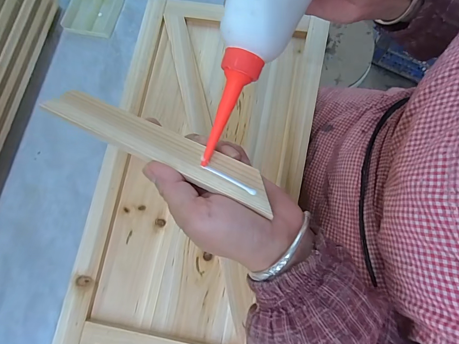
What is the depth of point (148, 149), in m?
0.210
